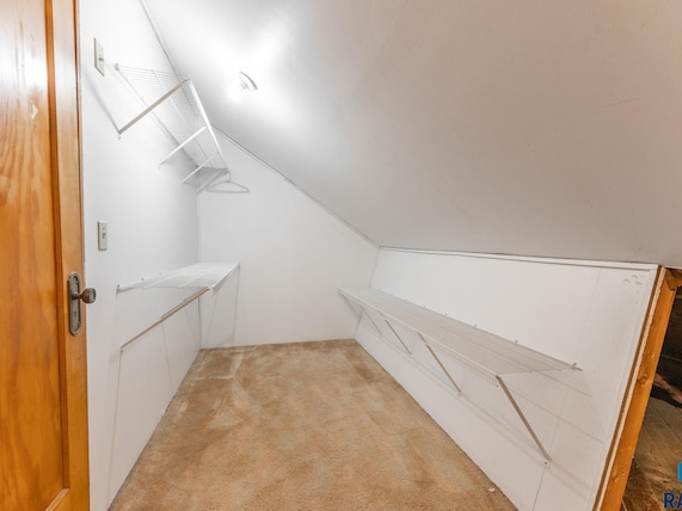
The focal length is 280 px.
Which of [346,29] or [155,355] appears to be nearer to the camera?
[346,29]

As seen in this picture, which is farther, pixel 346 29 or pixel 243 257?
pixel 243 257

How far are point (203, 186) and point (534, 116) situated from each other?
8.66 ft

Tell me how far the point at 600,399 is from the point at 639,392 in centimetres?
12

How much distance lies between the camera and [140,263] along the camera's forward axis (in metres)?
1.42

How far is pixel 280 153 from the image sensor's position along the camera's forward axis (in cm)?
233

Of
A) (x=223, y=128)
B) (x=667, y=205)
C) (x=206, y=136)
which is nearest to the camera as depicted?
(x=667, y=205)

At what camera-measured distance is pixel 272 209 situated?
114 inches

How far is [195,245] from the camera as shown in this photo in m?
2.60

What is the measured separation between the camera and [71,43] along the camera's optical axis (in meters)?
0.68

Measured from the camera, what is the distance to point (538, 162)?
91 cm

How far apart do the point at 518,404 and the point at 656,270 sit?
0.79m

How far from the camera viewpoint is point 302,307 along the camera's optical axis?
3.09 metres

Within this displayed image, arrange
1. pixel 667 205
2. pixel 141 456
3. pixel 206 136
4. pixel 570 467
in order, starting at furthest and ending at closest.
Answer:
pixel 206 136, pixel 141 456, pixel 570 467, pixel 667 205

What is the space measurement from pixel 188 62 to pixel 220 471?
2.39 m

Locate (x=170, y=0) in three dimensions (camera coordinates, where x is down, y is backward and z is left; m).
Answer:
(-1.19, -1.30, 0.80)

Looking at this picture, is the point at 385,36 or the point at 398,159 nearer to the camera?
the point at 385,36

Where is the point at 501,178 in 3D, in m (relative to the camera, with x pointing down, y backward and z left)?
(-0.29, -1.08, -0.60)

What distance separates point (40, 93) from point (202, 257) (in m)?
2.29

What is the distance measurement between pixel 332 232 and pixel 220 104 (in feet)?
5.10

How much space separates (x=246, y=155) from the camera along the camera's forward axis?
9.09 feet

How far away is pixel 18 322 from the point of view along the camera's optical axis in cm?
54

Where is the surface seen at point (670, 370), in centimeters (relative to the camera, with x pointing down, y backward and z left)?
(88, -222, -252)
